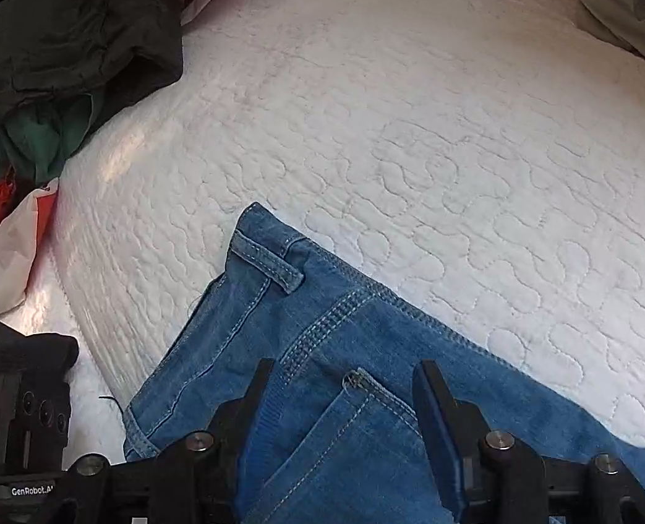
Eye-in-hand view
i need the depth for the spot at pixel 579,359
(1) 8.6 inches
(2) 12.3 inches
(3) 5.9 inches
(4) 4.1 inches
(3) 5.9 inches
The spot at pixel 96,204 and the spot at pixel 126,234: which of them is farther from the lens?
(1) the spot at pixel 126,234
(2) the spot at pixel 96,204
(2) the spot at pixel 96,204
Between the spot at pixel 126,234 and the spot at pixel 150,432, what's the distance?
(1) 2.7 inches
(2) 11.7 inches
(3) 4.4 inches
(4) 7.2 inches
(4) 7.2 inches
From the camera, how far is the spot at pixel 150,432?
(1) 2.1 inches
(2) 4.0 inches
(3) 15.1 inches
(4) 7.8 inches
(4) 7.8 inches
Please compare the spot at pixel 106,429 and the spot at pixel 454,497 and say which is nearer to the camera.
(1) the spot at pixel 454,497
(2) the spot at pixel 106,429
(1) the spot at pixel 454,497
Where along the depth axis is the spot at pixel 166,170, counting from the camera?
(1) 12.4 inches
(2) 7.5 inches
(1) 12.4 inches
